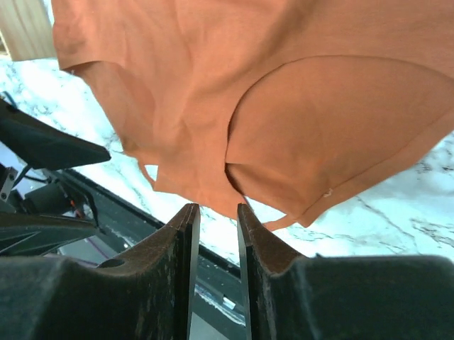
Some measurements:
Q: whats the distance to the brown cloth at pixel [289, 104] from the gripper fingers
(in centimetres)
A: I estimate 7.4 centimetres.
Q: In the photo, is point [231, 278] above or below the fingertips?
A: Point [231, 278] appears below the fingertips in the photo.
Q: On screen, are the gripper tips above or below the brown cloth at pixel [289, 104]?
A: The gripper tips appear below the brown cloth at pixel [289, 104] in the photo.
